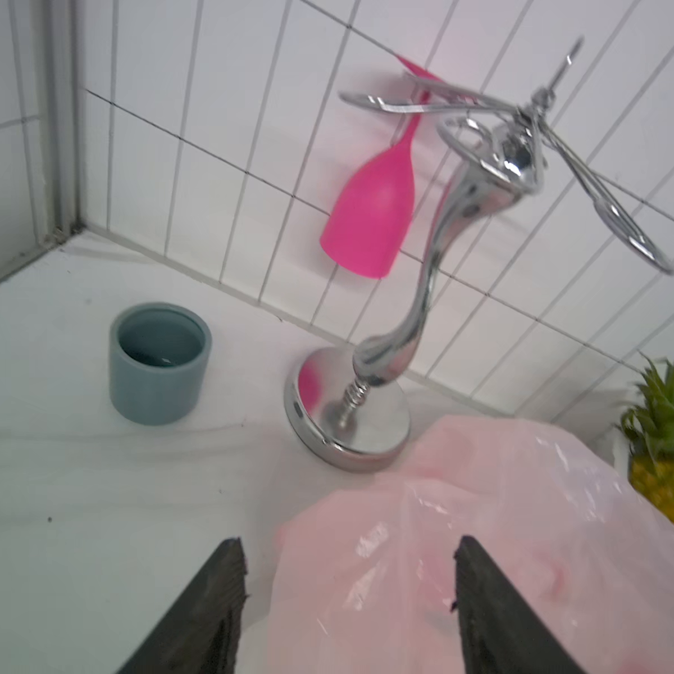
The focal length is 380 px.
Operator: in this photo, which way does the blue-grey cup at <161, 338> have to slide to end up at the pineapple at <663, 424>: right or left?
Robot: right
Operator: Can you confirm whether the blue-grey cup at <161, 338> is wider than 100 mm?
Robot: nope
